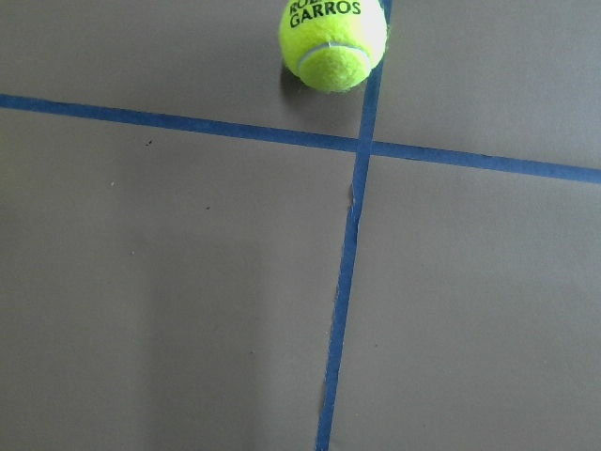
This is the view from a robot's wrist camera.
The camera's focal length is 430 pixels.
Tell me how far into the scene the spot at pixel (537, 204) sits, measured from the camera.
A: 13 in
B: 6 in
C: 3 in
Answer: A: 13 in
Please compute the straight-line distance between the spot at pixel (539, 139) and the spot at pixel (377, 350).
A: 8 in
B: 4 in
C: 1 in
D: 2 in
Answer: A: 8 in
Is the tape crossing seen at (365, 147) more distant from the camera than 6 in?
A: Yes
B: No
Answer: A: Yes
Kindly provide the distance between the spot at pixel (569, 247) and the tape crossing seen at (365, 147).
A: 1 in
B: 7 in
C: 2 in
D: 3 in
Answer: B: 7 in
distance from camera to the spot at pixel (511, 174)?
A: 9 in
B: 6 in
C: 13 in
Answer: C: 13 in
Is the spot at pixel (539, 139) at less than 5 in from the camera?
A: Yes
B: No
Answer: B: No
